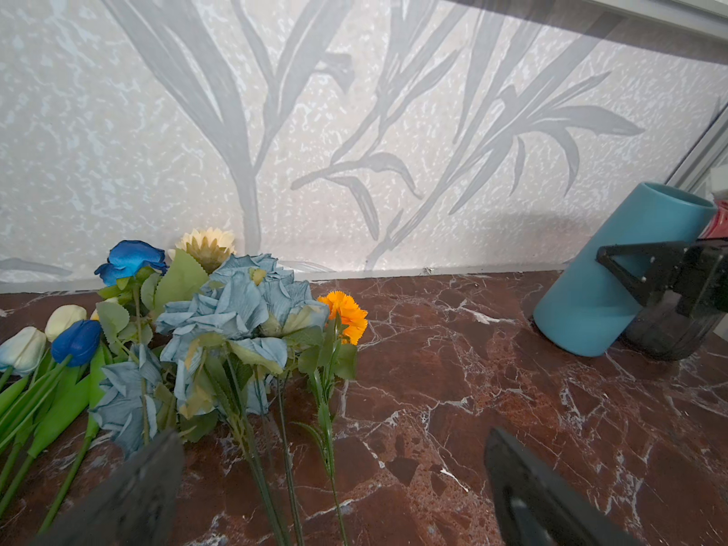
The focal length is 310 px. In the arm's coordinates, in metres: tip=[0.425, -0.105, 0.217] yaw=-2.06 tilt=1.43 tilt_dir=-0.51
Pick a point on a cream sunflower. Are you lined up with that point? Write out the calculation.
Cream sunflower: pixel (206, 244)
Spot straight below the gripper: below the image
Offset right in the image ~ -0.143 m
Offset up in the image ~ 0.298 m
Image right, in the arm's axes = (cos(yaw), sin(yaw)) = (cos(-2.06), sin(-2.06)) = (-0.470, -0.883)
Image up, in the arm's axes = (-sin(yaw), cos(yaw)) = (0.883, -0.470)
Move = offset right * image right + offset up * image up = -0.143 * (-0.470, -0.883) + 0.298 * (0.883, -0.470) = (0.330, -0.014) m
Goal = tip + move = (0.425, -0.105) + (0.330, -0.014) = (0.755, -0.119) m
Length of the move = sqrt(0.330**2 + (-0.014)**2) = 0.330 m
Lined up (within 0.02 m)? 0.330 >= 0.02, so no
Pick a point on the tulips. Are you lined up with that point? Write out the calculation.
Tulips: pixel (21, 345)
Spot straight below the gripper: below the image
Offset right in the image ~ -0.279 m
Offset up in the image ~ 0.161 m
Image right, in the arm's axes = (cos(yaw), sin(yaw)) = (cos(-2.06), sin(-2.06)) = (-0.470, -0.883)
Image up, in the arm's axes = (-sin(yaw), cos(yaw)) = (0.883, -0.470)
Move = offset right * image right + offset up * image up = -0.279 * (-0.470, -0.883) + 0.161 * (0.883, -0.470) = (0.273, 0.171) m
Goal = tip + move = (0.425, -0.105) + (0.273, 0.171) = (0.698, 0.066) m
Length of the move = sqrt(0.273**2 + 0.171**2) = 0.322 m
Lined up (within 0.02 m)? 0.322 >= 0.02, so no
